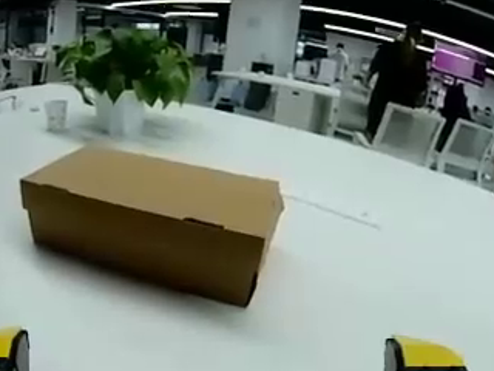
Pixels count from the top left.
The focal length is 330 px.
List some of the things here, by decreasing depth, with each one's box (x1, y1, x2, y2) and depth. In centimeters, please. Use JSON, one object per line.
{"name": "computer monitor", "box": [303, 42, 329, 60], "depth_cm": 565.6}
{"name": "white desk", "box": [8, 56, 51, 87], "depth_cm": 478.1}
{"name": "white desk", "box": [215, 71, 341, 136], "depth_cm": 298.3}
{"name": "white office chair", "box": [335, 85, 370, 139], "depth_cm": 294.2}
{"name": "computer monitor", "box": [431, 42, 486, 85], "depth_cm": 235.6}
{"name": "white office chair", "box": [372, 104, 445, 167], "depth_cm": 182.2}
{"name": "clear cup", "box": [45, 99, 68, 133], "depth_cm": 85.1}
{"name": "green potted plant", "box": [56, 29, 191, 136], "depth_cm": 74.0}
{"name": "brown cardboard box", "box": [20, 147, 283, 306], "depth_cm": 30.8}

